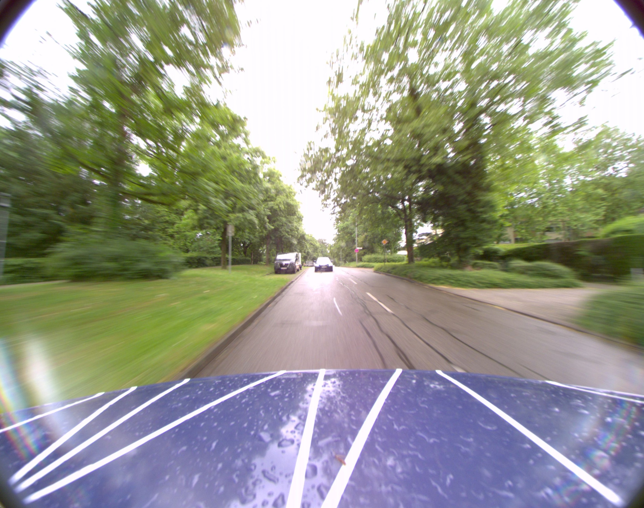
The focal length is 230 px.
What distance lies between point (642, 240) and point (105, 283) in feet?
65.0

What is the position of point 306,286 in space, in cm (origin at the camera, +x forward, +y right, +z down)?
(1225, -89, 163)

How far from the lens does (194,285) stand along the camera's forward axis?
832cm

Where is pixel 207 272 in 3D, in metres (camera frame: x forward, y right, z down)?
(14.67, -7.51, 1.07)

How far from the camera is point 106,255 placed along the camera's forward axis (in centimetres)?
657

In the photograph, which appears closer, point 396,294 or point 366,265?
point 396,294

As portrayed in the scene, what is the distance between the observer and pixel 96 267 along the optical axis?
21.3 feet

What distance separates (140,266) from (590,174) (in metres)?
46.9

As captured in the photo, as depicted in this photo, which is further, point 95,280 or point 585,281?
point 585,281

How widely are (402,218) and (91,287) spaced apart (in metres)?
21.4

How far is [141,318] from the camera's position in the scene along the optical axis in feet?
15.4

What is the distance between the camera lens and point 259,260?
61.0 meters

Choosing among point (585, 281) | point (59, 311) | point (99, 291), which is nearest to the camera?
point (59, 311)

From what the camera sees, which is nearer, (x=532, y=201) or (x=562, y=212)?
(x=562, y=212)

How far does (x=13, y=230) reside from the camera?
36.9 feet

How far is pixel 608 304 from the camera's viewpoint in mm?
4854

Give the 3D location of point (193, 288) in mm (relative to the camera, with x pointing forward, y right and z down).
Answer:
(7854, -4505, 1108)

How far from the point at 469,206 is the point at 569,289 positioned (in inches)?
235

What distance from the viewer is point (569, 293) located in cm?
897

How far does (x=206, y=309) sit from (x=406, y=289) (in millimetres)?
8619

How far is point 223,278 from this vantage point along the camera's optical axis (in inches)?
447

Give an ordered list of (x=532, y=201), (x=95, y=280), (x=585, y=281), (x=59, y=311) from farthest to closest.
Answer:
(x=532, y=201) > (x=585, y=281) > (x=95, y=280) > (x=59, y=311)

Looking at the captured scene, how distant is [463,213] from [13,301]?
1668cm
